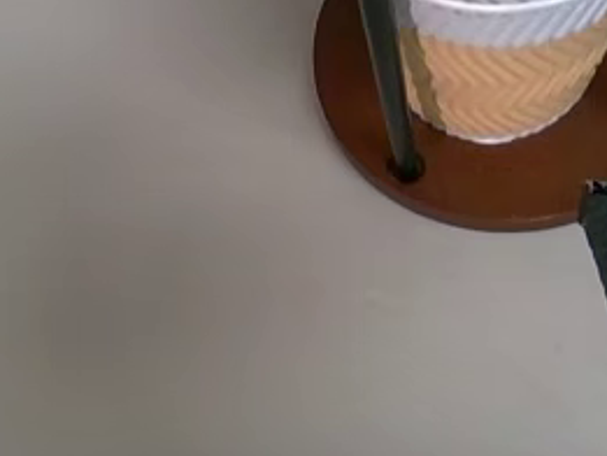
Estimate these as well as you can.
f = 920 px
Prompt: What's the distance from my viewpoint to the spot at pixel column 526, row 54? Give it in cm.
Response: 19.8 cm

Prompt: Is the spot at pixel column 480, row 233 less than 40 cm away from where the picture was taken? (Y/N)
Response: Y

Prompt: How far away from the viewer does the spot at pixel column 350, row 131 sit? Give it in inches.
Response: 10.2 in

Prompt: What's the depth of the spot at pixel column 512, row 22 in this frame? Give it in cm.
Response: 18.0 cm

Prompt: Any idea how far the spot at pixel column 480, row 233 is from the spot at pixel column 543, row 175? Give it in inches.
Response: 0.9 in

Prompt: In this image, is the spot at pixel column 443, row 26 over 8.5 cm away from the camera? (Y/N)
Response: Y

